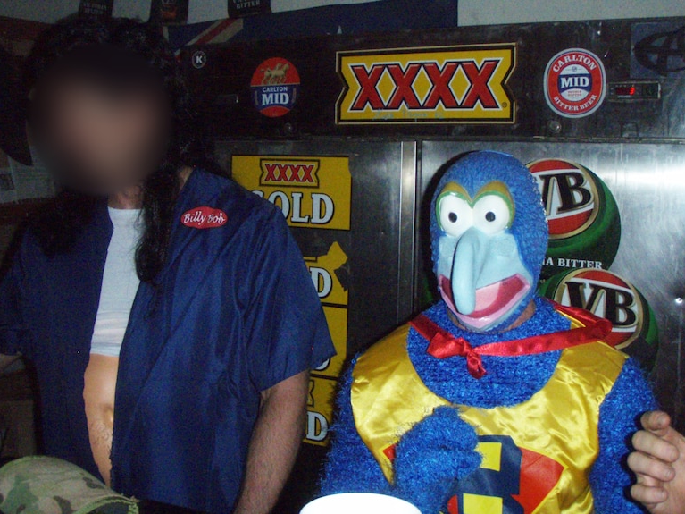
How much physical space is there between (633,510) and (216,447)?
0.69m

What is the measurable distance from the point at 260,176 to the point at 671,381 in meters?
1.21

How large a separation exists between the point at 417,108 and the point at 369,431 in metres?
0.92

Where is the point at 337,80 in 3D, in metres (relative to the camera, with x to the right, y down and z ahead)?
(-0.01, -0.48, 1.76)

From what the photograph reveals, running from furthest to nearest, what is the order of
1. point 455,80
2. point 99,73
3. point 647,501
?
point 455,80 → point 99,73 → point 647,501

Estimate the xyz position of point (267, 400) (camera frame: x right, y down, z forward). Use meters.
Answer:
(-0.14, 0.26, 1.16)

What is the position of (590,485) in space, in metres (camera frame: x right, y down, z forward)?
(0.39, 0.36, 1.00)

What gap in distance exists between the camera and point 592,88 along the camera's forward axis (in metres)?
1.46

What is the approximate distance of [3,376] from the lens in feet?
8.19

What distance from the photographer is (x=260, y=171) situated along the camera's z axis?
191 centimetres

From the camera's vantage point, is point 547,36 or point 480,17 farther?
point 480,17

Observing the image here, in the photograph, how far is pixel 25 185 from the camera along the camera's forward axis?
2613mm

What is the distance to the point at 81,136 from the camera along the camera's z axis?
3.60 ft

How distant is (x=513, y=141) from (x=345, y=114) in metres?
0.47

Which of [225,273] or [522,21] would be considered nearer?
[225,273]

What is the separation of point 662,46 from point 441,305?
800 mm

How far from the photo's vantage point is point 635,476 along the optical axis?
3.10ft

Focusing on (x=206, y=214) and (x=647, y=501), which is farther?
(x=206, y=214)

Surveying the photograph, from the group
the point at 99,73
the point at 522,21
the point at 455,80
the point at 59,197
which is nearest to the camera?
the point at 99,73

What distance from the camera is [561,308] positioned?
111cm

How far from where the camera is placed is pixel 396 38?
1.66 meters

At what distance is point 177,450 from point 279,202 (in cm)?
90

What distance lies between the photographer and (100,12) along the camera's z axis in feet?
9.55
